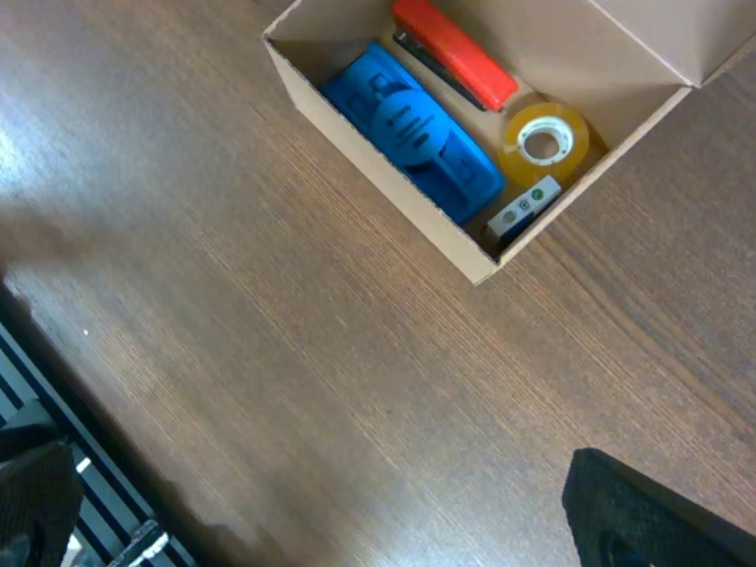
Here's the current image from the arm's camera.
The side of the gripper that the box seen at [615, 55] is on is the right.
Along the gripper's pointing direction, the box lies ahead of the fingertips by 0.240 m.
In the camera picture, the vertical way to aim at the box is up.
